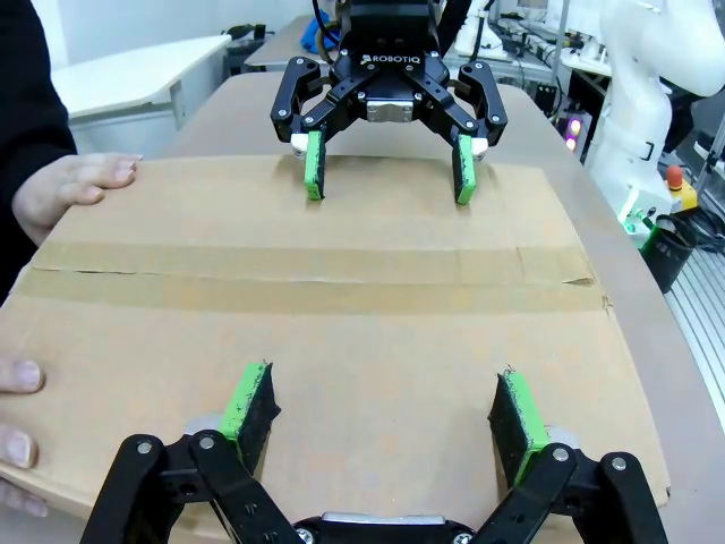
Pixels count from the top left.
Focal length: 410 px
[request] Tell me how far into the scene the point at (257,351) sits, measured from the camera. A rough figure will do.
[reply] About 16 centimetres
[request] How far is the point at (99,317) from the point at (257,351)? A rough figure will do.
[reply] About 9 centimetres
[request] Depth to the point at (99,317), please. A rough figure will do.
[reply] About 17 centimetres
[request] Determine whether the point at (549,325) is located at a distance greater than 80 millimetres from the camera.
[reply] Yes
